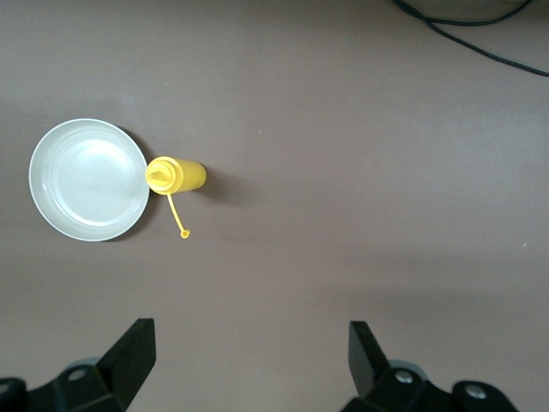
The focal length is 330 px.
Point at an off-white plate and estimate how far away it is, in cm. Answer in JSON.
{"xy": [87, 169], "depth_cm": 54.9}
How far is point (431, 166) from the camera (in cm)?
54.2
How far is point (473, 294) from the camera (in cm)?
56.4
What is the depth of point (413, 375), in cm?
10.3
